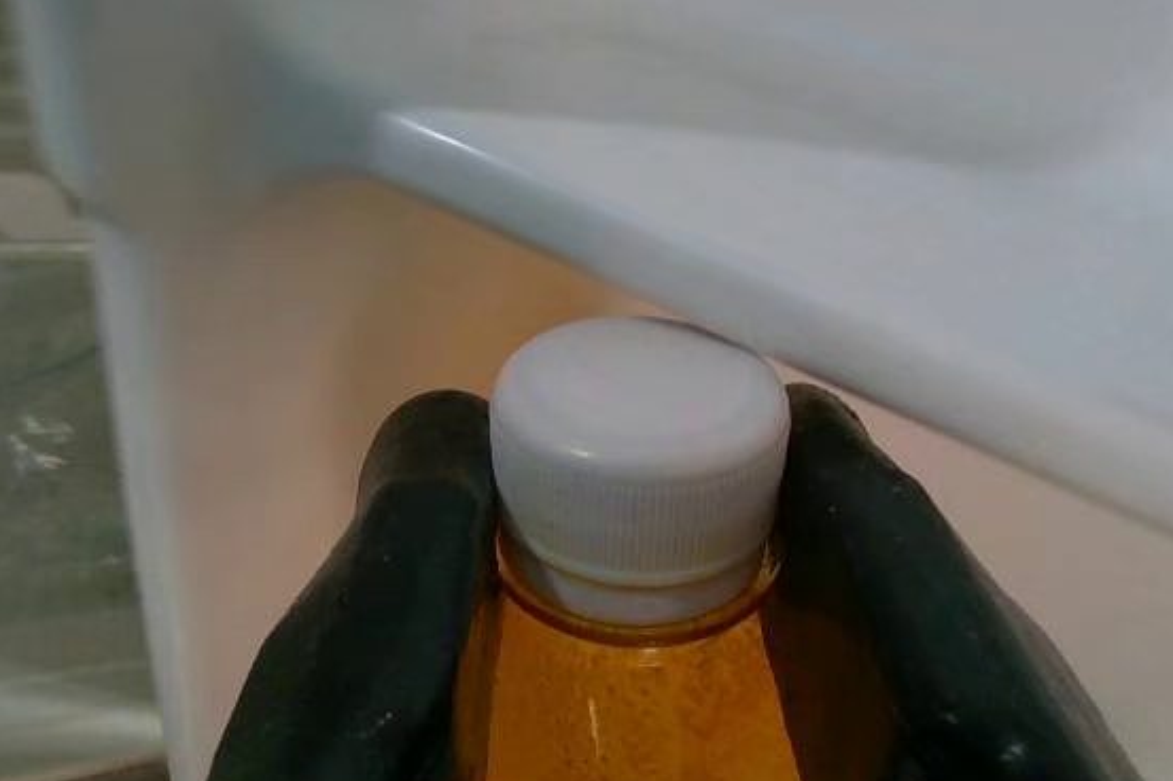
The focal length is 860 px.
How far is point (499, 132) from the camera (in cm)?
7.3
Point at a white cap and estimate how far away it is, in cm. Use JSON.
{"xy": [639, 431], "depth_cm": 7.2}
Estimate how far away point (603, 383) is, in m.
0.077
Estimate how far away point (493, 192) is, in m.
0.071
